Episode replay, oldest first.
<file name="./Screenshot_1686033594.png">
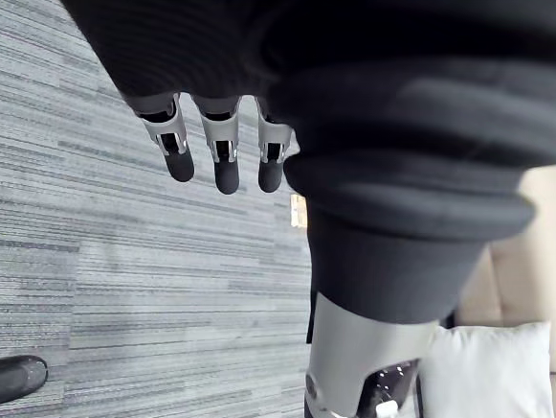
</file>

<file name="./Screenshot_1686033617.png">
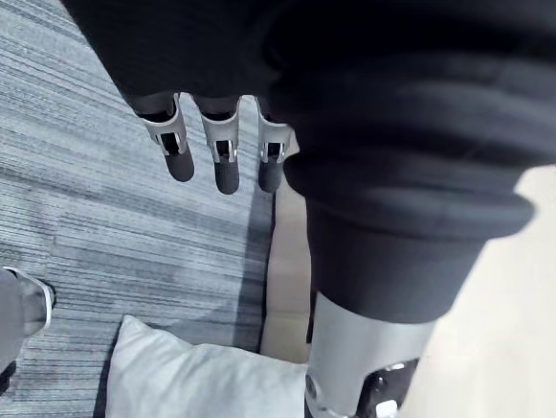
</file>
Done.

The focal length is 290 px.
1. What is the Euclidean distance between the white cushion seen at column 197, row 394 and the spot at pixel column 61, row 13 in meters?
Close to 0.64 meters.
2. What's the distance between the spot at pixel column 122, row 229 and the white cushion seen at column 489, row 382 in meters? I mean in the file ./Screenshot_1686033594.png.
Roughly 1.20 meters in a straight line.
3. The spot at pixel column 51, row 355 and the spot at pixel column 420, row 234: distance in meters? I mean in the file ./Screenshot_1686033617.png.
Straight line: 0.54 meters.
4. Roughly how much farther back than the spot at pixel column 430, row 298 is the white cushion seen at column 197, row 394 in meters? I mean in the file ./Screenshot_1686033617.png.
0.28 meters farther.
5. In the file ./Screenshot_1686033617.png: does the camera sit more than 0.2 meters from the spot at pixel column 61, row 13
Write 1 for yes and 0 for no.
1
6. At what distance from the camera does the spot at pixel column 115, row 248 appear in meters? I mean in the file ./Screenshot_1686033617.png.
0.48 meters.
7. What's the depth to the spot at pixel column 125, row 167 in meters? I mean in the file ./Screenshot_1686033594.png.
About 0.62 meters from the camera.
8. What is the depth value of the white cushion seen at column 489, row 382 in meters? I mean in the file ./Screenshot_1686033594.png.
0.92 meters or so.
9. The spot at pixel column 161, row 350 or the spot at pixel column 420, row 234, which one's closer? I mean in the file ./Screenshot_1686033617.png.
The spot at pixel column 420, row 234, I think.
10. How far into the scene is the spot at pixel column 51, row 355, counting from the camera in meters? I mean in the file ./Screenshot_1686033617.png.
0.41 meters from the camera.
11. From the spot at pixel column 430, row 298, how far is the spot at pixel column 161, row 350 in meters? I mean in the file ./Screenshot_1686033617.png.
Just about 0.45 meters.
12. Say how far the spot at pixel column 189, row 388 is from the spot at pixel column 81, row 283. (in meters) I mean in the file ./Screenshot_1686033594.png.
I'd say 0.30 meters.
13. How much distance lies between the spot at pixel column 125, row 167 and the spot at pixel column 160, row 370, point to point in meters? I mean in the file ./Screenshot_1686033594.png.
Close to 0.43 meters.
